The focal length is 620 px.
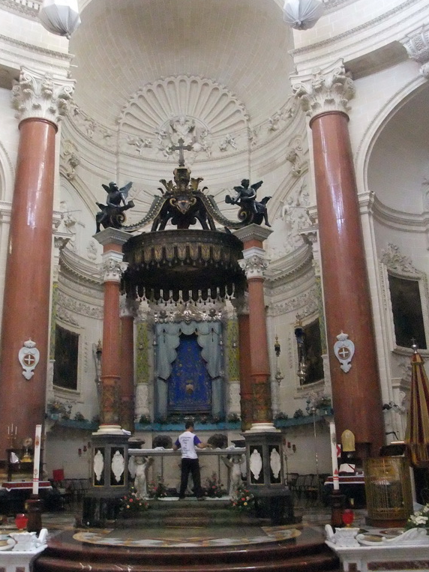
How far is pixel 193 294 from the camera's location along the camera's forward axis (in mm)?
13977

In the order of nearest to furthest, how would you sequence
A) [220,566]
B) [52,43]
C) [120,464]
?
[220,566] < [120,464] < [52,43]

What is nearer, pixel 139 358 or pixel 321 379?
pixel 321 379

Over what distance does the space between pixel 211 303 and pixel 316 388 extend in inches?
195

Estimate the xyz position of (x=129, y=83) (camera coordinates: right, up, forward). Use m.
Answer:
(-2.94, 6.98, 21.54)

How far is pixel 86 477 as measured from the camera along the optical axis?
55.8ft

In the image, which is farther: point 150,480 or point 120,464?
point 150,480

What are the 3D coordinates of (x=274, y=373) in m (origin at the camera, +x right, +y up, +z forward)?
(1.78, -2.59, 18.40)

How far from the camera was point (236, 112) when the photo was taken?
857 inches

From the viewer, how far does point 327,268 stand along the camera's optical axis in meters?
14.6

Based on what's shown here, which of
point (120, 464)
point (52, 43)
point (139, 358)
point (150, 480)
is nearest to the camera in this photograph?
point (120, 464)

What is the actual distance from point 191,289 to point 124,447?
14.5 feet

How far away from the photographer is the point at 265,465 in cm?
1063

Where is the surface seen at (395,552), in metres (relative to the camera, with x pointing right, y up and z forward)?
(2.08, -3.07, 7.18)

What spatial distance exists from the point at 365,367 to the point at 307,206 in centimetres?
607

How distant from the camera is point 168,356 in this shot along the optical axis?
64.5 feet

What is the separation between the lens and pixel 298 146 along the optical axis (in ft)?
61.2

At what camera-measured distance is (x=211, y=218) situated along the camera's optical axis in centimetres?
1277

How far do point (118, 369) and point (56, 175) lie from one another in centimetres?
641

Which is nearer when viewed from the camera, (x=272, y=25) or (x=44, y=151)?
(x=44, y=151)

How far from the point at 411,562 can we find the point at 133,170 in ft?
54.4

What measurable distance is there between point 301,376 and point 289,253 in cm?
359

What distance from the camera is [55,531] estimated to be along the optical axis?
9.60 m
